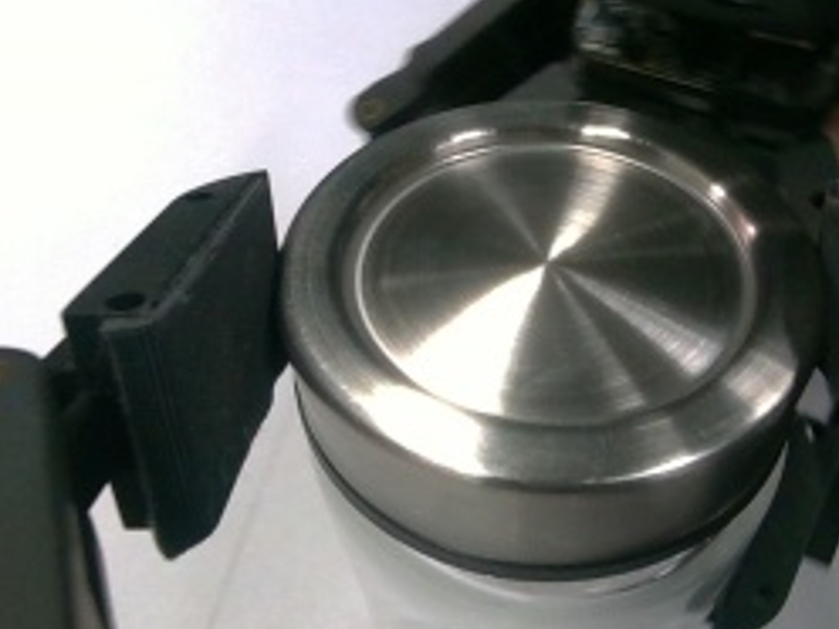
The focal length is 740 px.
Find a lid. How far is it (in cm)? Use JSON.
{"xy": [553, 278], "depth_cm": 10.7}
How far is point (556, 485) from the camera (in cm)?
8.8
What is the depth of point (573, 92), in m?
0.152
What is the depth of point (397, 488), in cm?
9.5
